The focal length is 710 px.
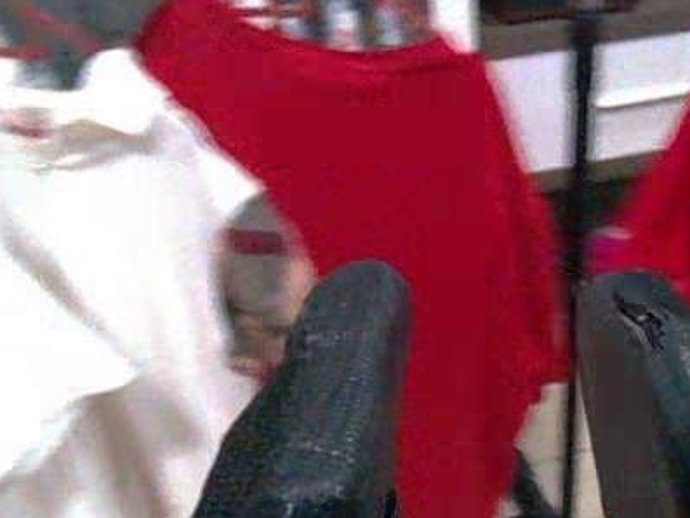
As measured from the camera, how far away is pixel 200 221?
52.4 centimetres

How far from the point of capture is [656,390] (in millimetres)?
67

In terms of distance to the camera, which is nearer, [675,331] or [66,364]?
[675,331]

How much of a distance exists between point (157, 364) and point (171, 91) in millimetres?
221

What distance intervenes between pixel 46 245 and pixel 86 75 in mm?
145

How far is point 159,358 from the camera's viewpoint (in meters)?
0.593

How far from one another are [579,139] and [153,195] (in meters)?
0.389

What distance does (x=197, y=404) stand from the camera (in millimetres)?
618

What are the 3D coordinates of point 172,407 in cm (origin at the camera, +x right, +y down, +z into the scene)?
(-14.0, 12.3, 60.9)

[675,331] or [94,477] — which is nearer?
[675,331]

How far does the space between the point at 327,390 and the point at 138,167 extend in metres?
0.475

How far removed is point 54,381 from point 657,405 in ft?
1.643

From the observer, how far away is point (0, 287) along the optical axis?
19.74 inches

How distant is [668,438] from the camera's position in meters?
0.064

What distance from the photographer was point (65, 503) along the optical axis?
60.4 cm

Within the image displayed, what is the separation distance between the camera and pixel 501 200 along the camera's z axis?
20.99 inches

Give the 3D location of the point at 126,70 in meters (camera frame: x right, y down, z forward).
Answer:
(-0.143, -0.125, 0.484)

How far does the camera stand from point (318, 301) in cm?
8.6

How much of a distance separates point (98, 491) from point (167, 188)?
273 millimetres

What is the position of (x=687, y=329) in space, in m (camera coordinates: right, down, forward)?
(0.036, 0.007, 0.070)
